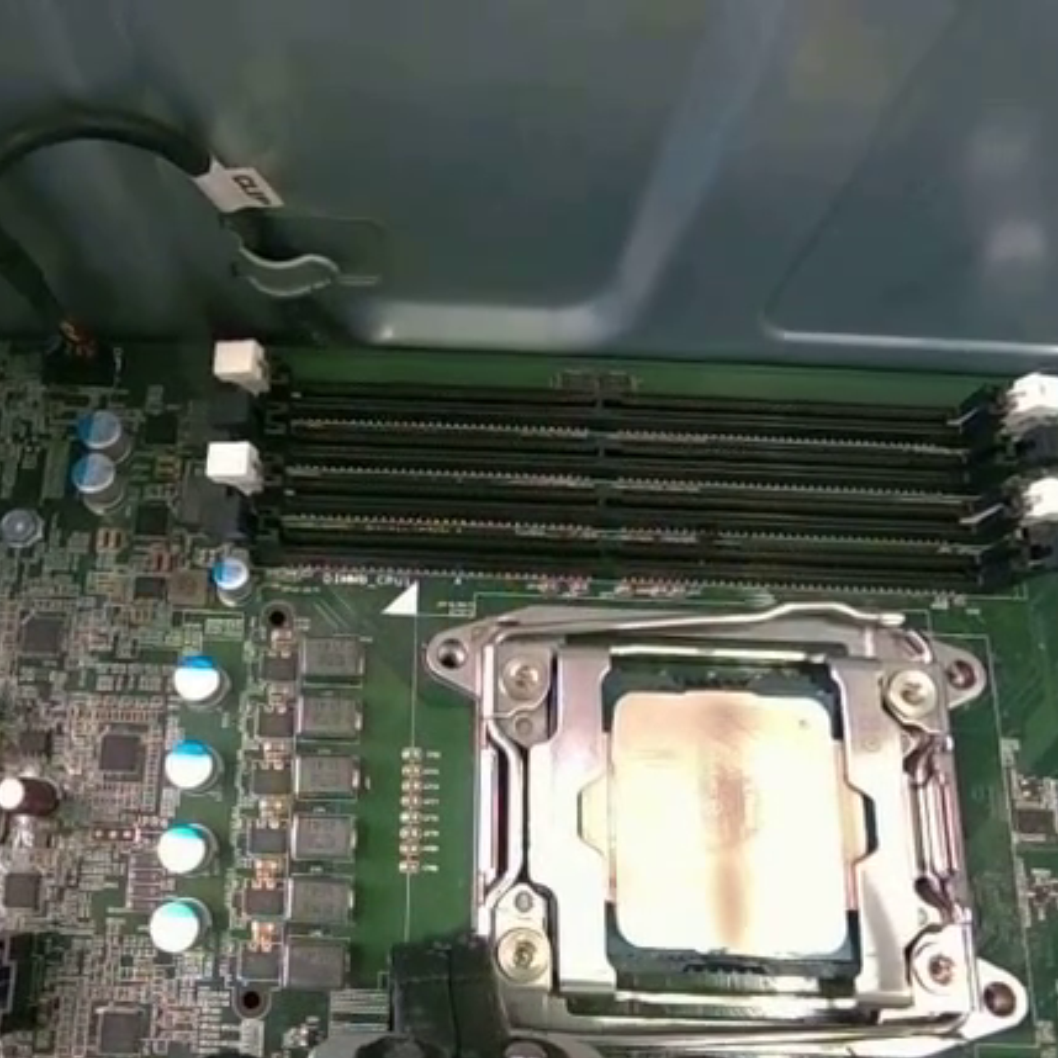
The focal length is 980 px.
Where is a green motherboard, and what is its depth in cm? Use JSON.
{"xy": [70, 627], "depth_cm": 18.0}
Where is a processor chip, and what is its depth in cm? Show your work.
Position in the image: (721, 815)
Endpoints: (582, 813), (858, 832)
Size in the image = sqrt((858 - 582)^2 + (832 - 813)^2) = 277 px
Actual size ≈ 4.7 cm
Distance = focal length * actual size / size in the image = 980 * 4.7 / 277 = 16.6 cm
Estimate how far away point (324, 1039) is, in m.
0.16
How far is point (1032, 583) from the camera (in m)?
0.18
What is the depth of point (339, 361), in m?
0.20
